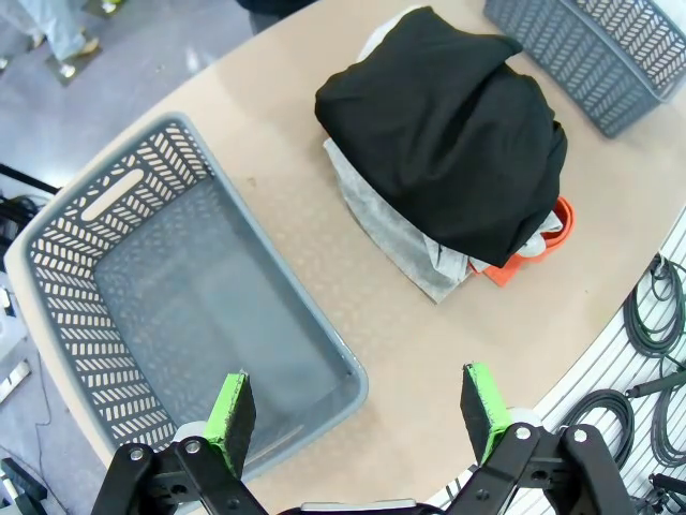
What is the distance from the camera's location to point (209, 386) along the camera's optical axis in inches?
15.37

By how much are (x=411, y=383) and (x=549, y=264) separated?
0.212 meters

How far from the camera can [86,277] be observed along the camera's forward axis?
39.6 centimetres

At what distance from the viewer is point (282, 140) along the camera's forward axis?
0.446m

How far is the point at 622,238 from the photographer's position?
41.7 cm

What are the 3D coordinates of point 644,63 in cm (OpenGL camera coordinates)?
(51.1, 32.7, -44.7)

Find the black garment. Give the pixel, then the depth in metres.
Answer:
[444,129], 0.293 metres

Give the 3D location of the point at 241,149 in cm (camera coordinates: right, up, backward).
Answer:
(-12.0, 13.0, -44.6)

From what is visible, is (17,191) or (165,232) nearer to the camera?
(165,232)

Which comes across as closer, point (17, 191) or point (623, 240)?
point (623, 240)

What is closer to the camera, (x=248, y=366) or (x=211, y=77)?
(x=248, y=366)

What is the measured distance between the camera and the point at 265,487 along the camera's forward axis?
14.64 inches

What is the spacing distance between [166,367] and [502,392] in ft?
1.228

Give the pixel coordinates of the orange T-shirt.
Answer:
(566, 215)

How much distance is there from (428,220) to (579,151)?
29.1 centimetres

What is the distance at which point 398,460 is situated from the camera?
0.376 metres

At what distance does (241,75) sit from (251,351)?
35.0cm

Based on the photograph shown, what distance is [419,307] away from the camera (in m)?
0.407

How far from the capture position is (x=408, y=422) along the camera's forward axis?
38.4cm
